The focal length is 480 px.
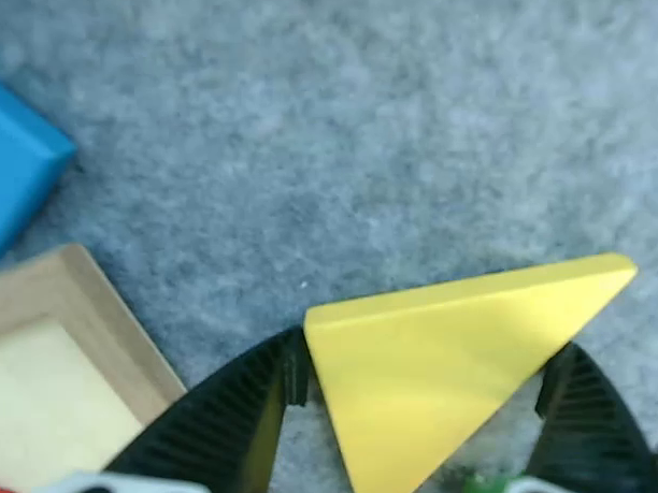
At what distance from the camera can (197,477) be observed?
77 millimetres

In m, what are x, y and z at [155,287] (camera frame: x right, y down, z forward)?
(-0.039, 0.009, 0.110)

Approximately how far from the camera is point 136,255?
10.6 centimetres

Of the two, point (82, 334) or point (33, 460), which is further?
point (33, 460)

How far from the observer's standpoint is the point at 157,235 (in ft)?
0.342

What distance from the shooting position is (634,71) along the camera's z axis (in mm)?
87

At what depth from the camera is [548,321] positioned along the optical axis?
100 mm

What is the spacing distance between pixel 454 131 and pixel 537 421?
0.255 ft

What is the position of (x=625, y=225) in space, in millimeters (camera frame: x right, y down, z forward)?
(61, -4, 100)

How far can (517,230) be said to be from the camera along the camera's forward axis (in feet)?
0.330

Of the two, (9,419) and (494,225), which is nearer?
(494,225)

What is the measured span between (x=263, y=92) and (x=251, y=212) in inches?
0.95

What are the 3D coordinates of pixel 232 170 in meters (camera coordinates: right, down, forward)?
(-0.019, -0.015, 0.098)

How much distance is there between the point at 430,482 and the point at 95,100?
0.406ft

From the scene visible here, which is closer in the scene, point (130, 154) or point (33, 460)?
point (130, 154)

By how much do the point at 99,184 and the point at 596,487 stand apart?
0.104 metres

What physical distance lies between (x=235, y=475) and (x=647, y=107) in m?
0.098

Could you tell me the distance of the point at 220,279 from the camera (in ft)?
0.355

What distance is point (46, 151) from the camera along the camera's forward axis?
8.7 centimetres

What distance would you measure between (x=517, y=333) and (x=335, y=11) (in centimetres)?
7.3

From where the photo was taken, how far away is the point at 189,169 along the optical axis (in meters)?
0.098
